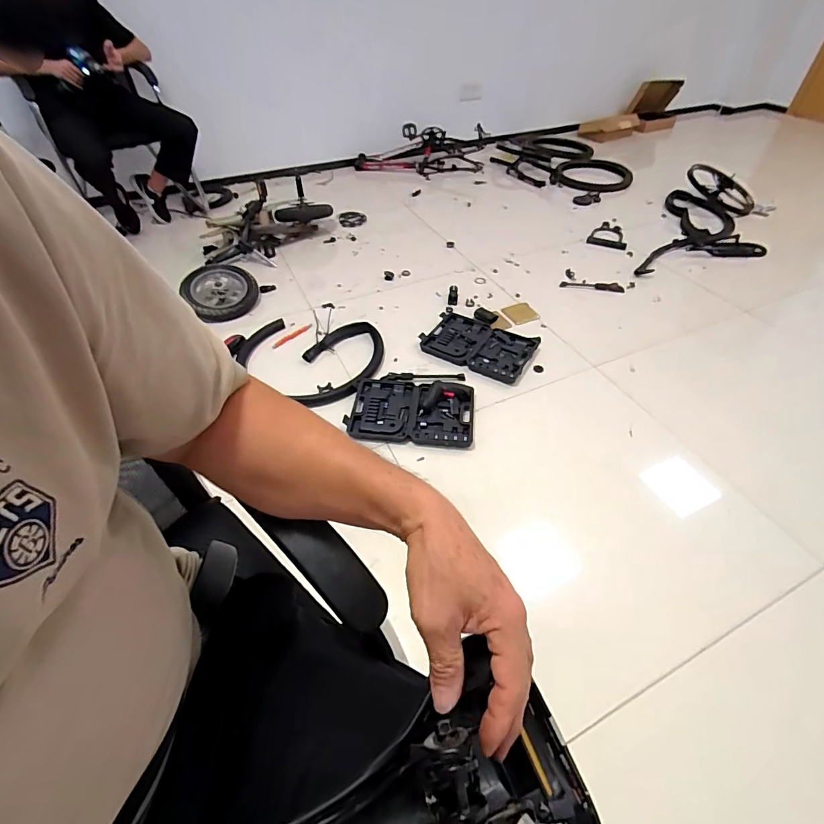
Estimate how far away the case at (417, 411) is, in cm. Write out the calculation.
Edge pixels: (343, 419), (473, 423)
Actual size ≈ 40.5 cm
Size in pixels = √((473 − 343)² + (423 − 419)²) = 130 px
Focal length ≈ 420 px
Distance = focal length × actual size ÷ size in pixels = 420 × 40.5 ÷ 130 = 130.8 cm
